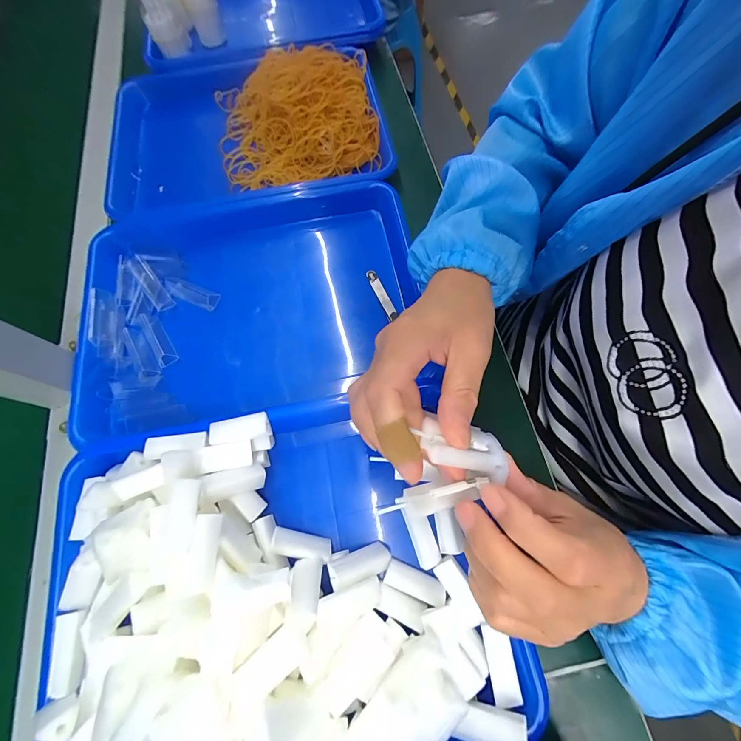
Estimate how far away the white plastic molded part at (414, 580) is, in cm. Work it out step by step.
Endpoints: (386, 569), (446, 598)
True span ≈ 4.9 cm
Apparent span = √((446 - 386)² + (598 - 569)²) = 67 px
Focal length ≈ 330 px
Distance from the camera = focal length · true span / apparent span = 330 · 4.9 / 67 = 24.1 cm
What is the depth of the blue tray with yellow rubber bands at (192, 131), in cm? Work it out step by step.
Endpoints: (109, 161), (384, 118)
True span ≈ 35.1 cm
Apparent span = √((384 - 109)² + (161 - 118)²) = 278 px
Distance from the camera = focal length · true span / apparent span = 330 · 35.1 / 278 = 41.7 cm
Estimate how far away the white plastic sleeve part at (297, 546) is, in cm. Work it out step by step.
Endpoints: (271, 538), (331, 554)
True span ≈ 4.7 cm
Apparent span = √((331 - 271)² + (554 - 538)²) = 62 px
Distance from the camera = focal length · true span / apparent span = 330 · 4.7 / 62 = 25.0 cm
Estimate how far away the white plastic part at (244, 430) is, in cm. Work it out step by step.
Endpoints: (208, 436), (270, 423)
True span ≈ 5.1 cm
Apparent span = √((270 - 208)² + (436 - 423)²) = 63 px
Distance from the camera = focal length · true span / apparent span = 330 · 5.1 / 63 = 26.7 cm
